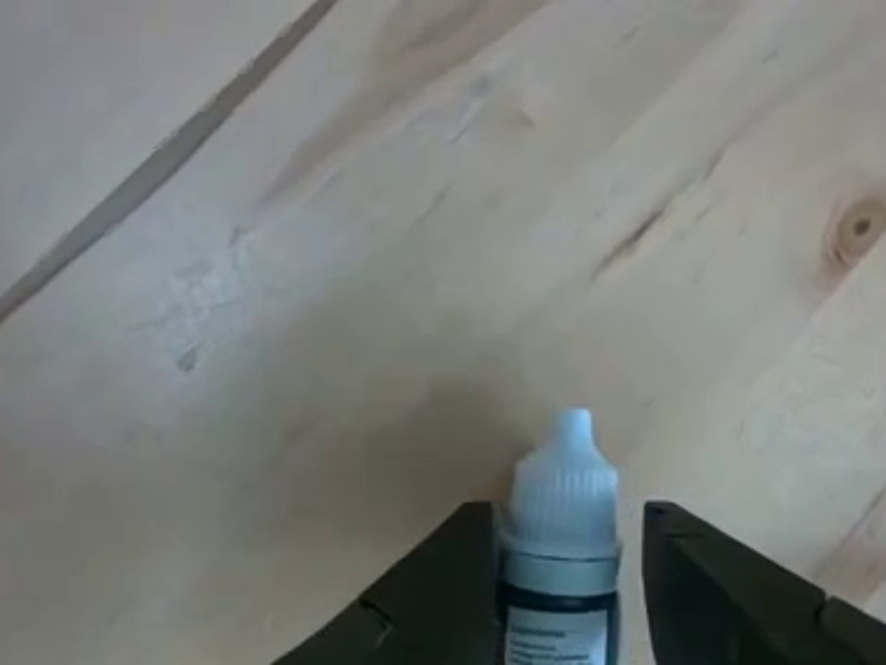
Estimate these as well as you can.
How should I move — left/right, up/down — so the gripper aims at the food coloring bottle at x=559, y=608, in meters?

0.004 m to the left, 0.001 m down

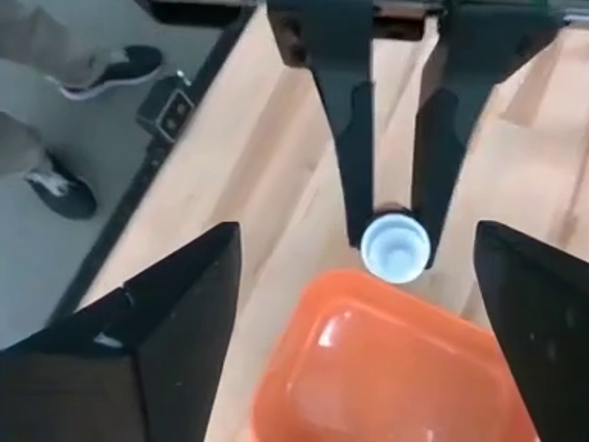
How should I move — left/right, up/down — so the gripper aims at the orange oblong plastic tray at x=386, y=358, in meters?

0.045 m to the right, 0.252 m down

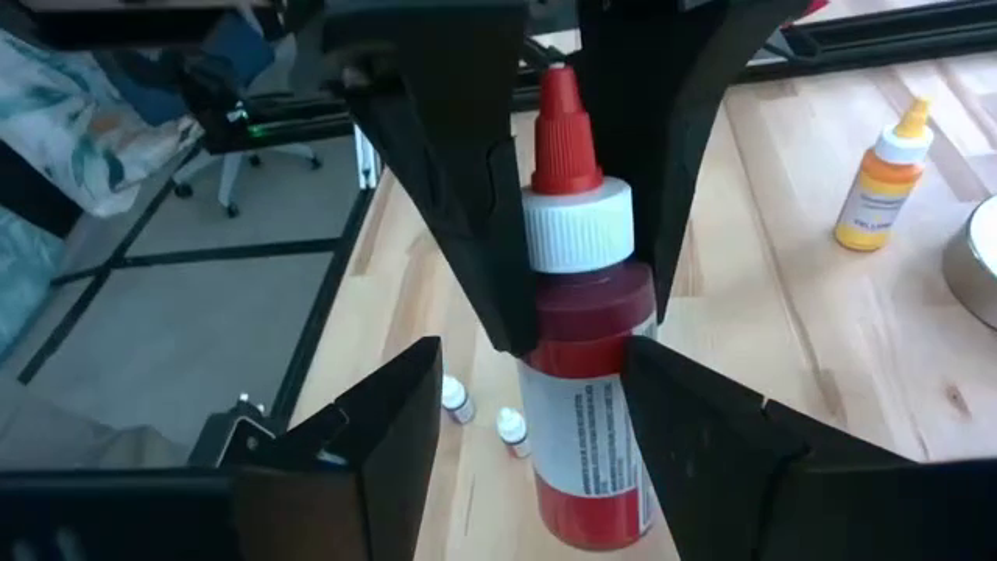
How should I move — left/right, up/down — so the gripper aims at the white collar at x=580, y=231, in meters?

0.007 m to the right, 0.028 m up

